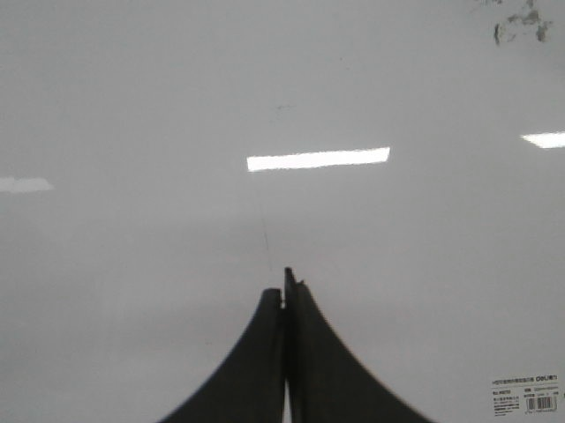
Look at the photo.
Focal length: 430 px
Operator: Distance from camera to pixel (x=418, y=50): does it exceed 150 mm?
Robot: yes
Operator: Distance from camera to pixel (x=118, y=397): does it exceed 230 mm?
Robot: yes
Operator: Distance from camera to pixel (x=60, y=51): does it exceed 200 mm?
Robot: yes
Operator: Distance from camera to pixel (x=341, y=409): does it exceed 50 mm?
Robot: yes
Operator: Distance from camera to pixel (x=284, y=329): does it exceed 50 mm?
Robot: yes
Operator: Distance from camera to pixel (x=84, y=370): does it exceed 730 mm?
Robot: no
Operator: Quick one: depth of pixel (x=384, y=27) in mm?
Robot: 321 mm
